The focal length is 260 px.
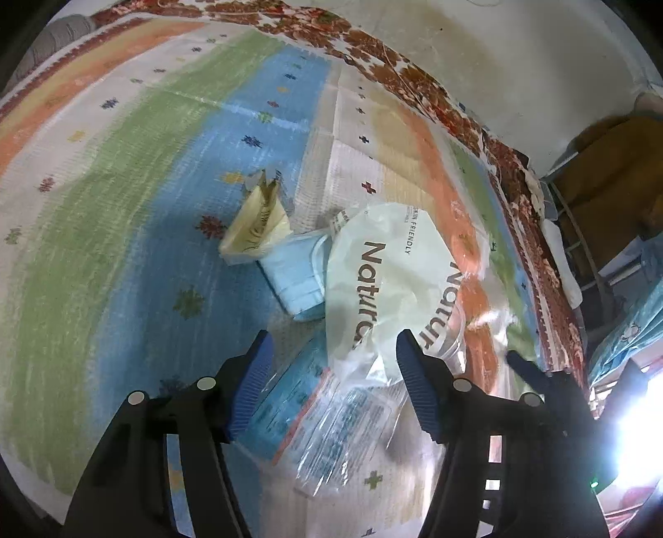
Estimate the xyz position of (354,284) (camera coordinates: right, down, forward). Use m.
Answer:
(0.013, 0.007, 0.174)

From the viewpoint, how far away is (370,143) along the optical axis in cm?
34.1

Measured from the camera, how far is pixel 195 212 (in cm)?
17.0

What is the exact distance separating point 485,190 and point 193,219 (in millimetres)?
724

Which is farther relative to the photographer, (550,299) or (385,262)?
(550,299)

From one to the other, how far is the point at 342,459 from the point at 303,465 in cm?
3.0

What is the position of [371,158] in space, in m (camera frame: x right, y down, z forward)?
(0.048, -0.157, 0.319)

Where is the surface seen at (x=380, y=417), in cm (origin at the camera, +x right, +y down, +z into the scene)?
(3.5, 11.3, 17.5)

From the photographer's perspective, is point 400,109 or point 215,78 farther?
point 400,109

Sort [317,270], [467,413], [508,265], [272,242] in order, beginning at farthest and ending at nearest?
[508,265], [317,270], [272,242], [467,413]

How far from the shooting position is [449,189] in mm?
416

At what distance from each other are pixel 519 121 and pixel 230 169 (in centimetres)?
123.9

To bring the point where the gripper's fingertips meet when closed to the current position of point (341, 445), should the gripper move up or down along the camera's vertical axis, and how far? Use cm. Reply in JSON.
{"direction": "down", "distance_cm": 8.5}

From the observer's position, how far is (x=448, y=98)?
73.9 centimetres

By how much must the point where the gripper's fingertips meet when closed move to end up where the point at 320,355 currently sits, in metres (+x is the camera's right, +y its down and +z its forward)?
(-0.011, 0.022, 0.041)

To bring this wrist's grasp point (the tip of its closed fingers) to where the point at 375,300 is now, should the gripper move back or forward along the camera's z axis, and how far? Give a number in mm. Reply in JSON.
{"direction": "forward", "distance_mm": 39}

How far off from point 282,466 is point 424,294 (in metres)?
0.151

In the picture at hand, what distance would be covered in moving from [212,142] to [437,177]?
362 millimetres

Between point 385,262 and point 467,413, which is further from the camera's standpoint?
point 385,262

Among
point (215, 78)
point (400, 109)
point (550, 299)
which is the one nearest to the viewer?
point (215, 78)

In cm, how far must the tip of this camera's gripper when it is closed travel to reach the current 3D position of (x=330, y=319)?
3.9

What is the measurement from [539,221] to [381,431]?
1.148 metres

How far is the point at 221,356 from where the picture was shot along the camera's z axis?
14.3 cm

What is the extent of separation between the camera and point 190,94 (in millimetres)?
214

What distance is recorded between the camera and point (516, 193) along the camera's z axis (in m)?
0.809

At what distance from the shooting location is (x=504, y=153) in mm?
855

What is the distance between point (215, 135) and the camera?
8.23 inches
